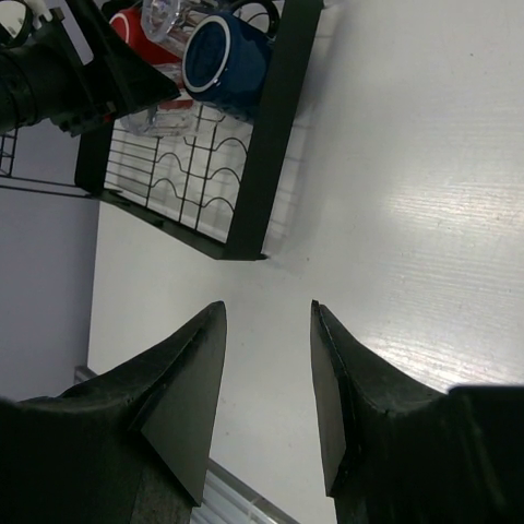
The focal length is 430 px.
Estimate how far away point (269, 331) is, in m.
0.49
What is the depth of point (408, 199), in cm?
37.6
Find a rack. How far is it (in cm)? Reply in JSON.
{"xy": [205, 188], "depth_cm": 53.4}
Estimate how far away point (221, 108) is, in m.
0.42
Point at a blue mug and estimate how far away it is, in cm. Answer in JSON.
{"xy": [227, 54], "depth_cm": 37.3}
